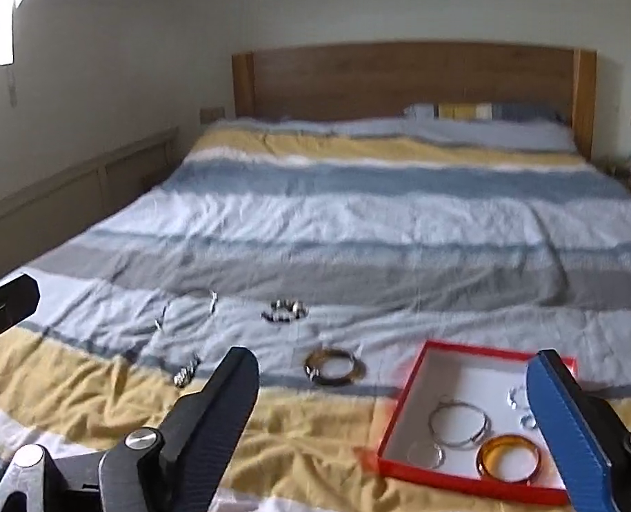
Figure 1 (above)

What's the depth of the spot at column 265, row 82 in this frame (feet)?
7

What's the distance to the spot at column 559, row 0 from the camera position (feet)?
5

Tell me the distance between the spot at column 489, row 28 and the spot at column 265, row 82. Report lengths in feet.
4

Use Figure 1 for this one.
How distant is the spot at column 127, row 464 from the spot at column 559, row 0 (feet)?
7

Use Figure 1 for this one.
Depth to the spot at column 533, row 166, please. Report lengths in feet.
5

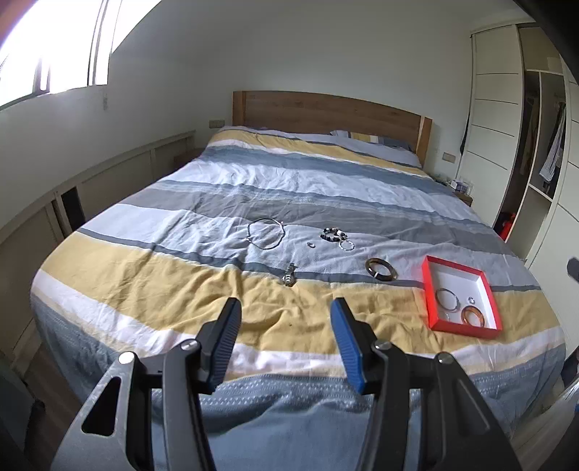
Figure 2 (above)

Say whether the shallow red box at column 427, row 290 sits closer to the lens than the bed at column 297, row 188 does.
yes

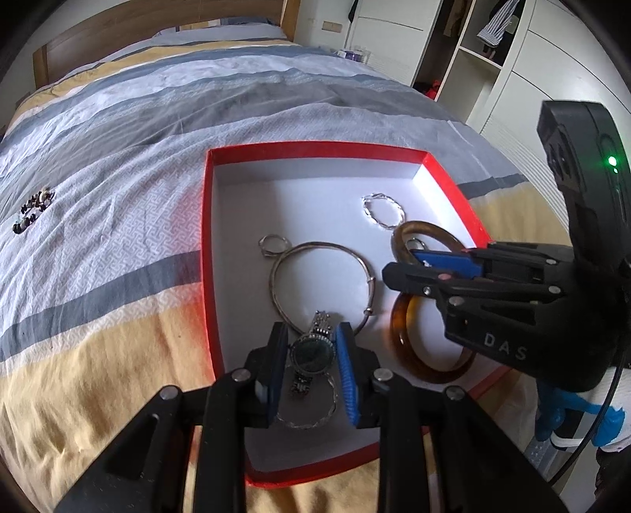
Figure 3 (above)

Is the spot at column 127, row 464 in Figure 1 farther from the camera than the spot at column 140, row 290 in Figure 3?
no

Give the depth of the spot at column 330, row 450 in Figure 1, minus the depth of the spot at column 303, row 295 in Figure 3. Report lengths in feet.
1

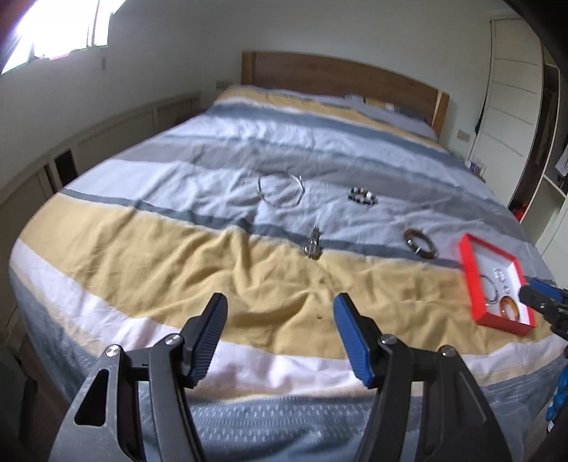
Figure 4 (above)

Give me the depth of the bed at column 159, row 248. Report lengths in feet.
1

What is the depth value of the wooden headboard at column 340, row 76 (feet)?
5

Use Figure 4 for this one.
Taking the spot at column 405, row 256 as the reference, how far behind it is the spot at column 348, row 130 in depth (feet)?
2

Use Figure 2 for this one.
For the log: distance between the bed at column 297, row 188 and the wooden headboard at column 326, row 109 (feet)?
4

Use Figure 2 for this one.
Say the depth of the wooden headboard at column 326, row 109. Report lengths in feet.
5

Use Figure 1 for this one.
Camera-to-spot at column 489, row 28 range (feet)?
6

